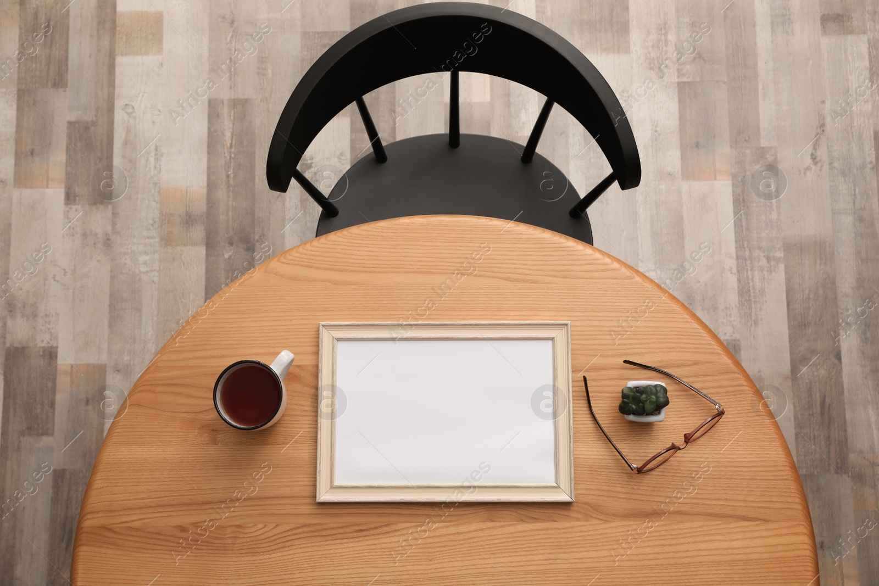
how long the wooden frame border at (x=446, y=490) is, in cm? A rough figure will do. Format: JSON
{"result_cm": 32}
Please work out how wide the white enamel mug at (x=252, y=392) is. (Unit: cm) A rough figure will do. Format: JSON
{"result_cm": 9}
What length does the eyeglass temple arm at (x=676, y=379) have, in cm? A rough figure will do. Format: JSON
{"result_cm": 14}
How wide should I open the fingers to get around the eyeglasses at (x=672, y=446), in cm? A rough figure will do. Format: JSON
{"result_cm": 15}
Looking at this photo, what's the depth of the white enamel mug at (x=252, y=392), in cm? A rough figure will do. Format: JSON
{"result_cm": 76}
The chair seat at (x=456, y=186) or the wooden frame border at (x=446, y=490), which one's closer? Format: JSON
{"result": "wooden frame border"}
